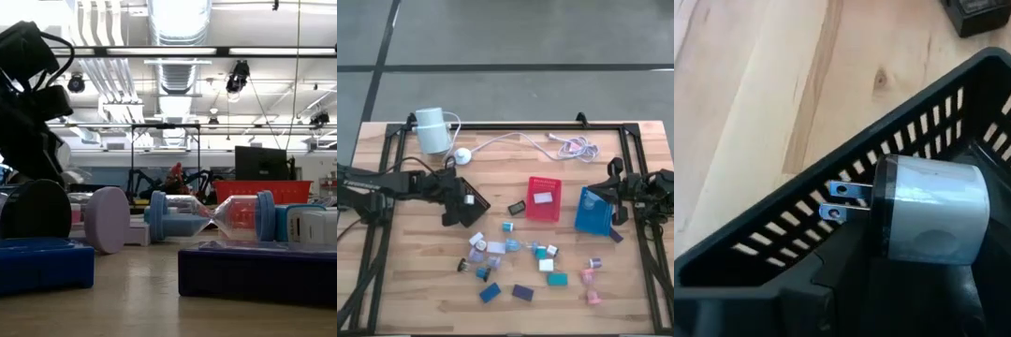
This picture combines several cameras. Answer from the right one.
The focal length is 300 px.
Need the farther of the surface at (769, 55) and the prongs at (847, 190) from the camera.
The surface at (769, 55).
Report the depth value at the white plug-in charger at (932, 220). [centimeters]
Around 8.4 centimetres.
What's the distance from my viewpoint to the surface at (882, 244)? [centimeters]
Around 9.0 centimetres.
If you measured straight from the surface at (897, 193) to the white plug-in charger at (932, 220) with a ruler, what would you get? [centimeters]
Around 1.3 centimetres.
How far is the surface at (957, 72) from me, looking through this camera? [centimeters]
Around 11.6 centimetres.
